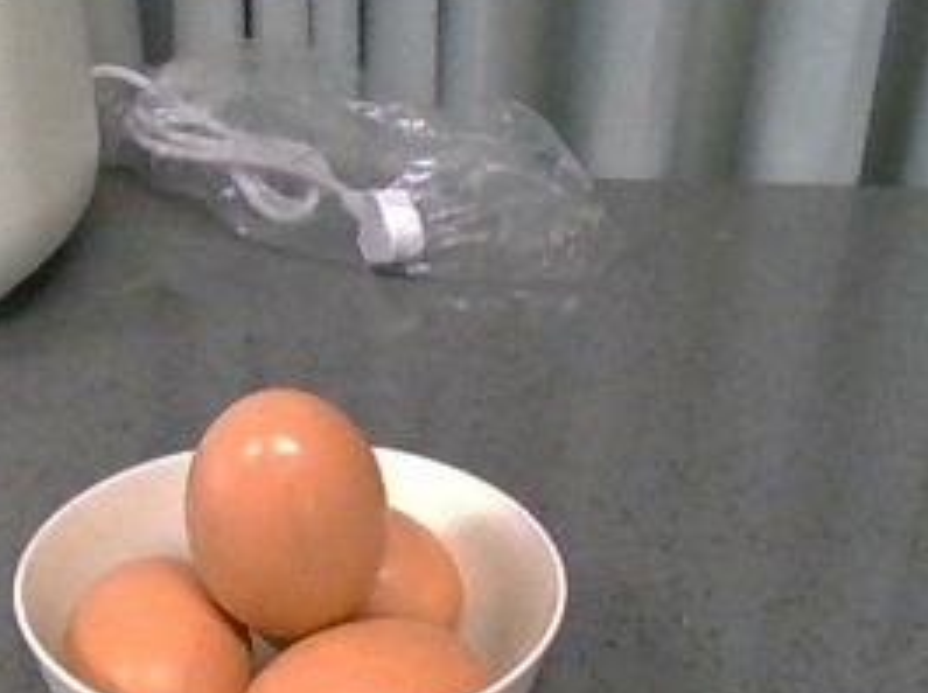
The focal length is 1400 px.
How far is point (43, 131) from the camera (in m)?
0.522
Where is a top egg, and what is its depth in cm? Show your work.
Pixel: (285, 477)
Edges: (287, 390), (287, 642)
Size in pixels = 642 - 390 = 252 px
Actual size ~ 5.4 cm
Distance from the camera = focal length * actual size / size in pixels = 1400 * 5.4 / 252 = 30.0 cm
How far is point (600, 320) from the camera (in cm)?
56.6
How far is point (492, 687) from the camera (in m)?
0.271
